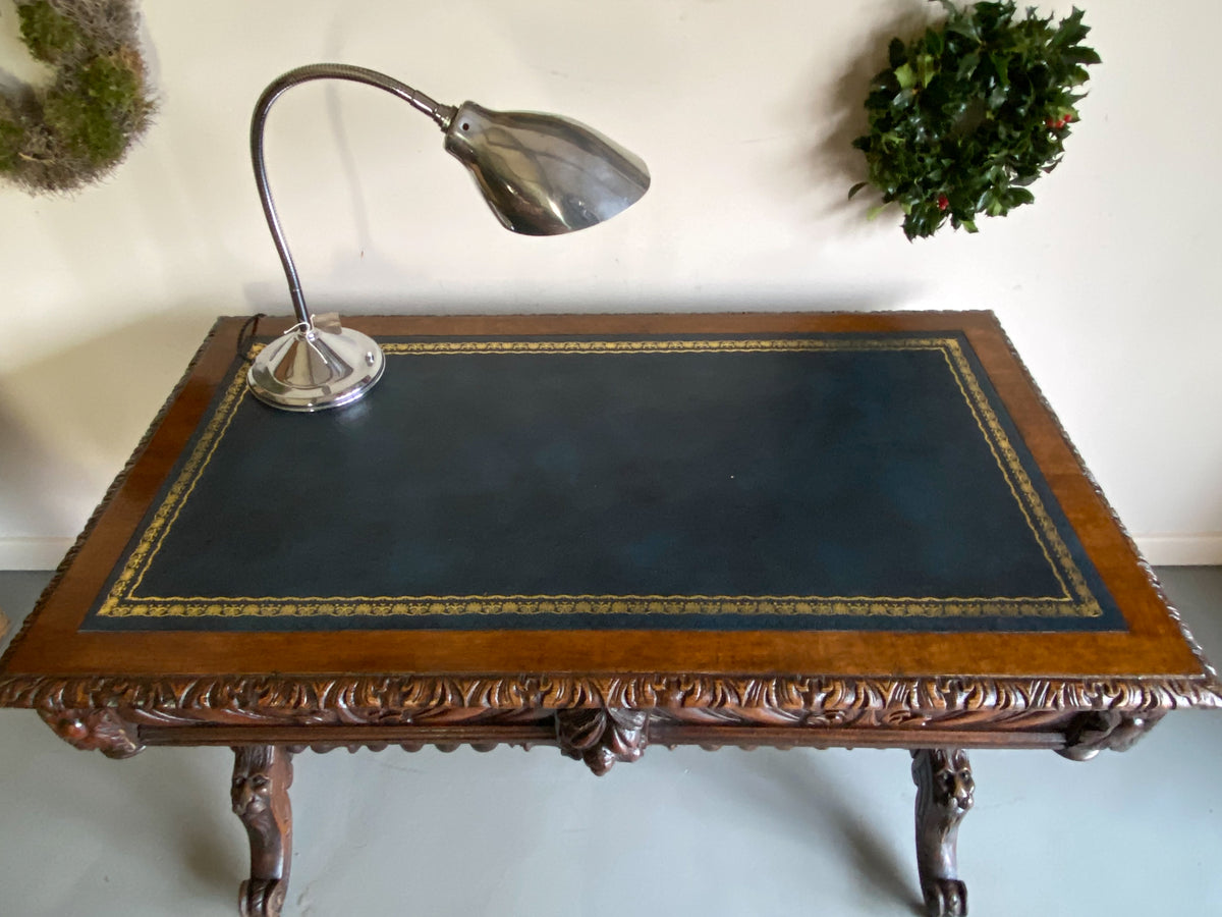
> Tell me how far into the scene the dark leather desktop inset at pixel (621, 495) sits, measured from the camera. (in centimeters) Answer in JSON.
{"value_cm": 133.9}
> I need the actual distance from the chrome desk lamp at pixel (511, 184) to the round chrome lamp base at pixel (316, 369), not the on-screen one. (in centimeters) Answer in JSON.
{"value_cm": 44.3}
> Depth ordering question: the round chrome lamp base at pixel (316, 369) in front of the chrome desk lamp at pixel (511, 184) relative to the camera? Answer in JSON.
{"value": false}
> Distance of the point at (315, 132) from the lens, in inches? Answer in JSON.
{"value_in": 59.6}
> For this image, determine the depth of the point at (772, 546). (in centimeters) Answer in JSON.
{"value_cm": 127.3}
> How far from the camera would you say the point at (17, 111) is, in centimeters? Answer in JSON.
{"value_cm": 144.7}
